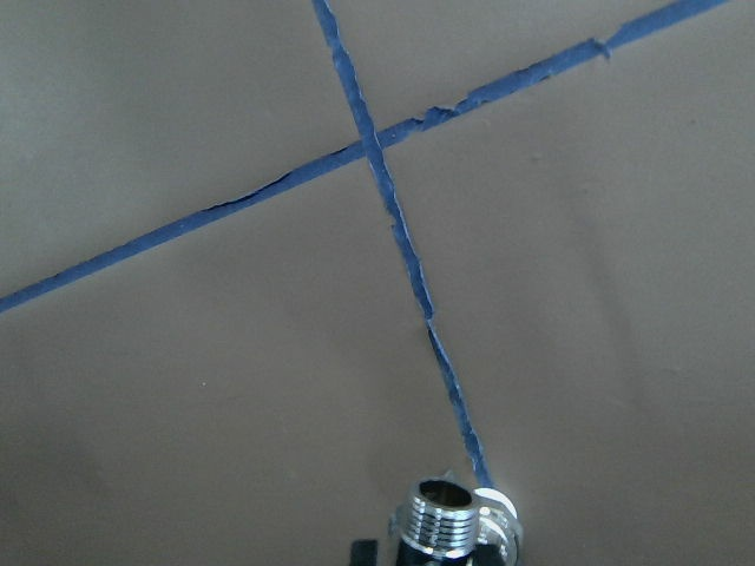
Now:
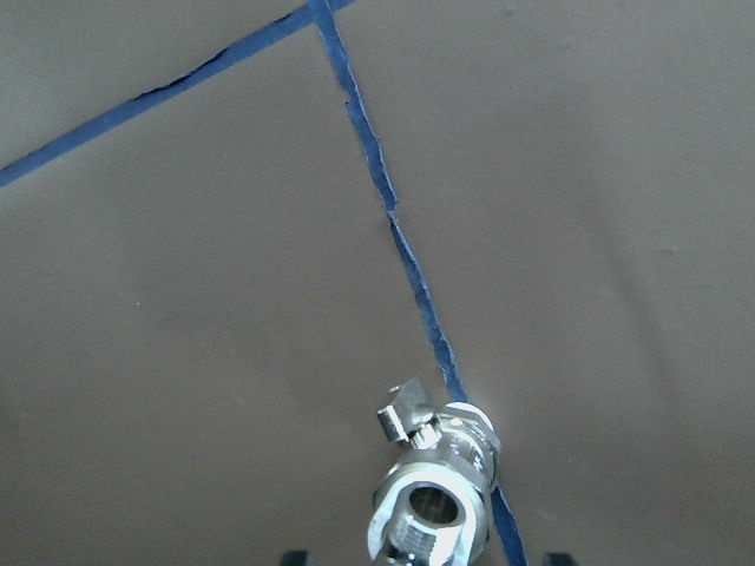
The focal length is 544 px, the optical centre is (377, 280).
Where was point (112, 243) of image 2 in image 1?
[184, 330]
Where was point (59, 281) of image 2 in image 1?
[136, 359]
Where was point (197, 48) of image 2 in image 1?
[264, 171]
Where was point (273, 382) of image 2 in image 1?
[321, 459]
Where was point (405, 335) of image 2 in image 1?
[439, 427]
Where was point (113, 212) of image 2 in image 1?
[186, 304]
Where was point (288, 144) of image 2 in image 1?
[340, 257]
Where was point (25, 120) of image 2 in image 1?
[111, 220]
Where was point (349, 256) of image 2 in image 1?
[392, 356]
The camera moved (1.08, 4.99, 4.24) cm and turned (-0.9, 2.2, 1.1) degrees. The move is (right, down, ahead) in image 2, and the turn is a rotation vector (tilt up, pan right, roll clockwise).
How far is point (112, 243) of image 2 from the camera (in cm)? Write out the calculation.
Same point in image 1: (184, 330)
Lens distortion: small
With the camera's turn undone = (184, 330) rotated by (0.9, -2.2, -1.1) degrees = (161, 326)
Parallax in y = 326 − 243 = 83 px
Pixels from centre = 326 − 280 = 46 px
Depth = (focal length × move down − pixels from centre × move ahead) ÷ parallax = (544 × 4.99 − 46 × 4.24) ÷ 83 = (2714.56 − 195.04) ÷ 83 = 2519.52 ÷ 83 = 30.4 cm
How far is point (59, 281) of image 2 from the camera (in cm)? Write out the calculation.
Same point in image 1: (136, 359)
Lens distortion: small
With the camera's turn undone = (136, 359) rotated by (0.9, -2.2, -1.1) degrees = (113, 357)
Parallax in y = 357 − 281 = 76 px
Pixels from centre = 357 − 280 = 77 px
Depth = (focal length × move down − pixels from centre × move ahead) ÷ parallax = (544 × 4.99 − 77 × 4.24) ÷ 76 = (2714.56 − 326.48) ÷ 76 = 2388.08 ÷ 76 = 31.4 cm
